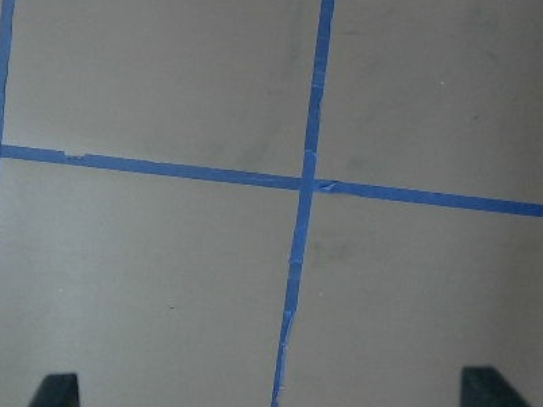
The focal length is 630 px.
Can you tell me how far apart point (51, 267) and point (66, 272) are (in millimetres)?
12

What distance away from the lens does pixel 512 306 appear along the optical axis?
0.515m

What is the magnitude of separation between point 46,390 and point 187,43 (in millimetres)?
367

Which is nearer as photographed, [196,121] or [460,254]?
[196,121]

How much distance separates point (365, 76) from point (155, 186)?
18.2 centimetres

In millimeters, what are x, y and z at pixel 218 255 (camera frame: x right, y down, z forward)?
(-41, 40, 491)

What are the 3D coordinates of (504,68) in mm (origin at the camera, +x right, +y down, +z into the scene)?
(177, -104, 487)

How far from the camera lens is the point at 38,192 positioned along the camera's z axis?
0.473 metres

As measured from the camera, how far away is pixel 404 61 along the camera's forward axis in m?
0.481

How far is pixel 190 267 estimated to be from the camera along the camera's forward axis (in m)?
0.491

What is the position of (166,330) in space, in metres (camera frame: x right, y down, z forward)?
(-0.083, 0.100, 0.497)

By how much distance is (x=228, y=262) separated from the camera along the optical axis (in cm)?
49.3

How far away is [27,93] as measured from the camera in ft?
1.514

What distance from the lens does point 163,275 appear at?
1.609 ft

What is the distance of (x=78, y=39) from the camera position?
0.459 metres

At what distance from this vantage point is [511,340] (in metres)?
0.519

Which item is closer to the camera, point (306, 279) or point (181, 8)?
point (181, 8)

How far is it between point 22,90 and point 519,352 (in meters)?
0.439

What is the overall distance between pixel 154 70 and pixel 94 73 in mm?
45

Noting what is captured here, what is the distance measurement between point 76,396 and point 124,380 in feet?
1.233

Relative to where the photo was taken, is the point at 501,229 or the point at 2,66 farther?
the point at 501,229
